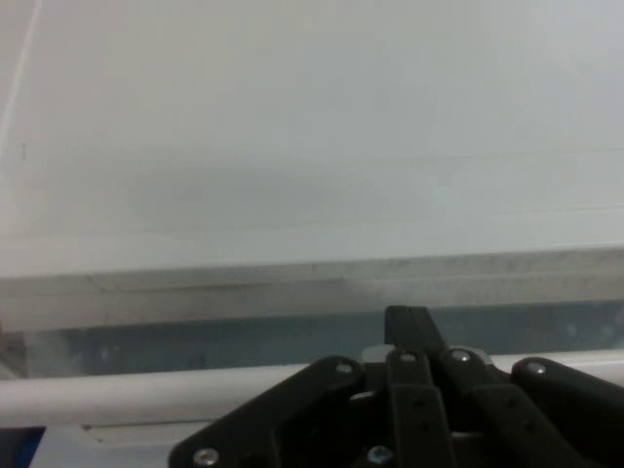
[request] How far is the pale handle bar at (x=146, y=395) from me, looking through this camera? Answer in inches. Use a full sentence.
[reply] The estimated depth of the pale handle bar at (x=146, y=395) from the camera is 9.2 inches.
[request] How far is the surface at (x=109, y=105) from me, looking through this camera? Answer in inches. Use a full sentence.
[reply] The estimated depth of the surface at (x=109, y=105) from the camera is 11.8 inches.
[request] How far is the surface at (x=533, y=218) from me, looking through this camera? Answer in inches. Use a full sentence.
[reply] The estimated depth of the surface at (x=533, y=218) from the camera is 9.9 inches.
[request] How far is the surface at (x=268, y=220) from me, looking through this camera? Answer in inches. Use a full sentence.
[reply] The estimated depth of the surface at (x=268, y=220) from the camera is 10.1 inches.
